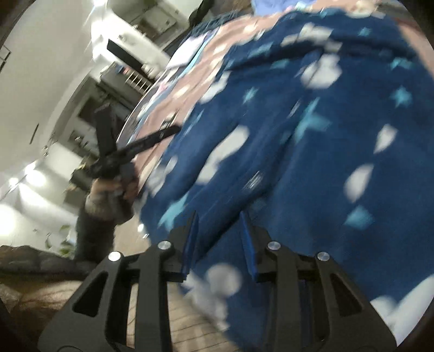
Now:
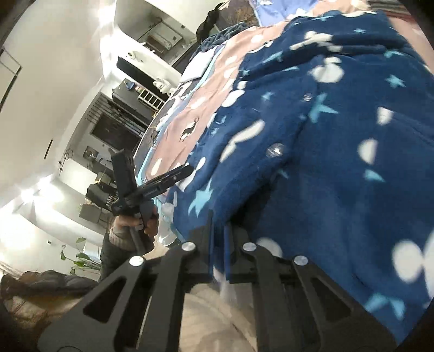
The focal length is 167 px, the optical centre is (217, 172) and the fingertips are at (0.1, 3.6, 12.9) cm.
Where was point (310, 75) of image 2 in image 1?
[300, 76]
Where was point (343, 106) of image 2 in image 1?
[335, 120]
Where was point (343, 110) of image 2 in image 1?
[335, 127]
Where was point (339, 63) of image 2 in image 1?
[335, 65]
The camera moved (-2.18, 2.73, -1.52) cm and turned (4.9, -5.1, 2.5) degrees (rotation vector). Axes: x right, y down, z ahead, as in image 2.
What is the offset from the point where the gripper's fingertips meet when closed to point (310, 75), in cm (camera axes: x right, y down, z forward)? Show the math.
In image 1: (300, 76)
Lens distortion: too large to triangulate
Depth ≈ 18.7 cm
Right of the camera ≈ 13.9 cm
Down from the camera ≈ -14.4 cm
From the fingertips = (right, down, depth) − fingertips = (13.9, -14.4, 18.7) − (0.1, 3.6, 12.9) = (13.8, -18.0, 5.8) cm
Between the fingers? no
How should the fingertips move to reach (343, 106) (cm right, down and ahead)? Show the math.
In image 1: (335, 120)
Lens distortion: too large to triangulate
Depth ≈ 13.2 cm
Right of the camera ≈ 13.8 cm
Down from the camera ≈ -7.2 cm
From the fingertips = (right, down, depth) − fingertips = (13.8, -7.2, 13.2) − (0.1, 3.6, 12.9) = (13.7, -10.8, 0.3) cm
Between the fingers? no
